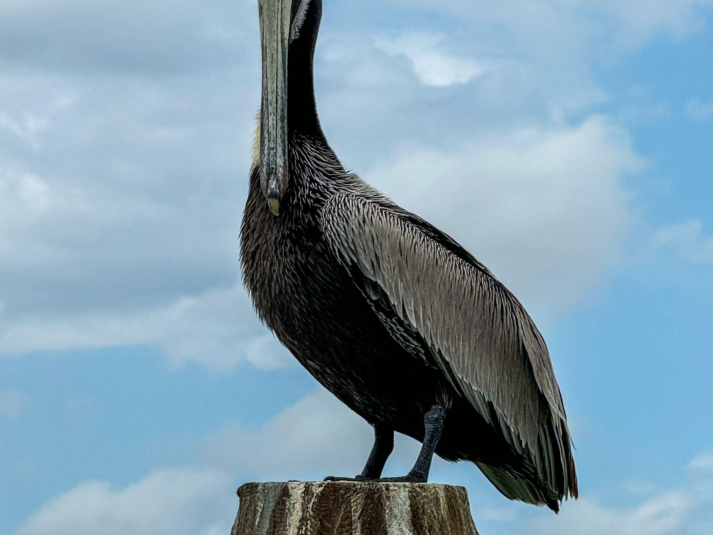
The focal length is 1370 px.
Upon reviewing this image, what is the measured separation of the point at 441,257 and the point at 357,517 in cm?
161

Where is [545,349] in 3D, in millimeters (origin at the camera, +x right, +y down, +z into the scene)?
(969, 418, 7026)

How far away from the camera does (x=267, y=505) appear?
5.71 meters

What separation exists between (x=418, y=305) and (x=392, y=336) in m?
0.19

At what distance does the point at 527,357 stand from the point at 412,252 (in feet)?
2.84

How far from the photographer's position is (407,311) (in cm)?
628

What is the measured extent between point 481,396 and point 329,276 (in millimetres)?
916

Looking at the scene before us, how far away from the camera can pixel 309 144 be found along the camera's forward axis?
21.8 ft

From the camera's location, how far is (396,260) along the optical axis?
6.35m

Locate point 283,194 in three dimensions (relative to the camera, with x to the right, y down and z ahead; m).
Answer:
(-0.34, -0.34, 6.35)

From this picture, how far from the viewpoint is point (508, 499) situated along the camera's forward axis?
7464 mm

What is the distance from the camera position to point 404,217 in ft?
21.7

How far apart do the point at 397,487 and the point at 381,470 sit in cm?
137

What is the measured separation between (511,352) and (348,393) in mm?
834

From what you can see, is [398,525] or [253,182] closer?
[398,525]

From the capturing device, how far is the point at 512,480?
23.7 ft

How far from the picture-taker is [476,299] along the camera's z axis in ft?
22.0

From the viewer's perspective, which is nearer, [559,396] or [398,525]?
[398,525]

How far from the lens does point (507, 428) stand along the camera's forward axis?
662 cm

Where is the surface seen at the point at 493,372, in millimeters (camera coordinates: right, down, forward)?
(659, 506, 6623)

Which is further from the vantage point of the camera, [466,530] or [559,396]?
[559,396]
